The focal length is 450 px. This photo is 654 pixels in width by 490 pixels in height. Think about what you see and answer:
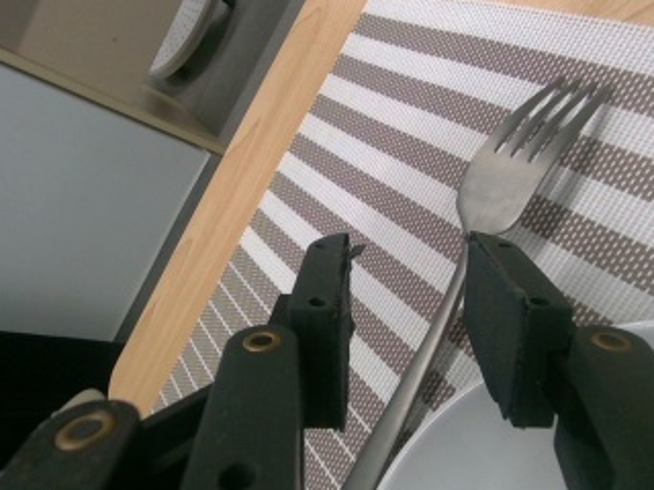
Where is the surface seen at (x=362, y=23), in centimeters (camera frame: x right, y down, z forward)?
(1.8, -11.0, 21.9)

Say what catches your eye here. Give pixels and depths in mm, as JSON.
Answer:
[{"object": "fork", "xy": [501, 184], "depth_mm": 121}]

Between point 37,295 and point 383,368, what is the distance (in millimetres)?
1393

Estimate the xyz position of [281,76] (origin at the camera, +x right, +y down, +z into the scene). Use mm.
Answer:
(-26, -97, 258)

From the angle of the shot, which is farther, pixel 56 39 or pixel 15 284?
pixel 15 284

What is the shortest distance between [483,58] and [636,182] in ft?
0.250

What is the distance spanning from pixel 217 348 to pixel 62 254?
4.039 feet

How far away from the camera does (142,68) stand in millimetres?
1192

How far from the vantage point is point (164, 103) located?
157.2 cm

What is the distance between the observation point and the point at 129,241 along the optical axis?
1.368 m

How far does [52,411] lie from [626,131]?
1.344 m

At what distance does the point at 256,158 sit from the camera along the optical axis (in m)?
0.254

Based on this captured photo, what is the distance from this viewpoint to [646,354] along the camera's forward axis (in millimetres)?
62

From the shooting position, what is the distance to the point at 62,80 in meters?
1.094

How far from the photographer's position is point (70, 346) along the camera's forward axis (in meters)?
1.153

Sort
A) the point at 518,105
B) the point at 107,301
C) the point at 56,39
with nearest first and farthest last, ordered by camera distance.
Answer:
the point at 518,105, the point at 56,39, the point at 107,301

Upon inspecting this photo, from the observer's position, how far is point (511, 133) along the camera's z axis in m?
0.127

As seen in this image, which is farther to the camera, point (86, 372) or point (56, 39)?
point (86, 372)
